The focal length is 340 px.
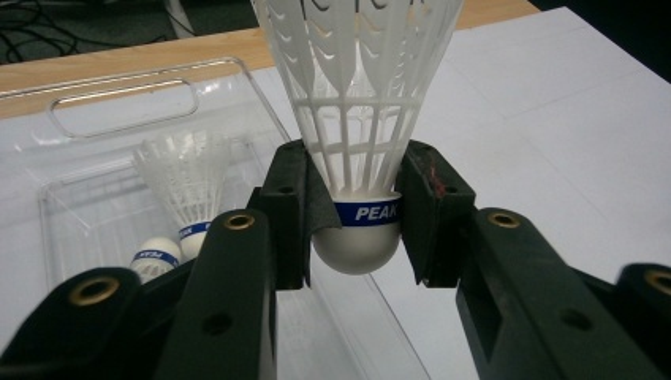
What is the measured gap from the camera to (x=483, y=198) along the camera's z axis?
0.298 metres

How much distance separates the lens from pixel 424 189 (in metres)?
0.086

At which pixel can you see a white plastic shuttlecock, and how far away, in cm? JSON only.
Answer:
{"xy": [360, 95], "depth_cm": 7.7}

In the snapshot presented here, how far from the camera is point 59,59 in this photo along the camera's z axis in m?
0.343

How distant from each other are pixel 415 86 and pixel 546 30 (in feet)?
1.725

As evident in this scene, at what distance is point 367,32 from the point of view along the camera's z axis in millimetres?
70

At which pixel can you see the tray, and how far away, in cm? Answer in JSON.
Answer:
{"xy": [125, 108], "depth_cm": 29.7}

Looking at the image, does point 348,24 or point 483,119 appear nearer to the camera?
point 348,24

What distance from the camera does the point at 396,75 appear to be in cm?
7.6

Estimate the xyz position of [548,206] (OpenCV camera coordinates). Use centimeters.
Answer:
(18.9, 1.4, 30.4)

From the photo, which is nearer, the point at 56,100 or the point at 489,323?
the point at 489,323

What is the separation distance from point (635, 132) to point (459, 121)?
0.211m

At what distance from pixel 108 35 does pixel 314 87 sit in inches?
63.87

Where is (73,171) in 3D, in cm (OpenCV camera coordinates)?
(-19.6, -1.4, 25.4)

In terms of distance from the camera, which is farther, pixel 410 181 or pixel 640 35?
pixel 640 35

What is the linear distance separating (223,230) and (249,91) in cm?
18.4

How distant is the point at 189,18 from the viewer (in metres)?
1.469

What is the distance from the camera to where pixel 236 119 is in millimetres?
307

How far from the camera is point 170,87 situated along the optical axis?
0.321m
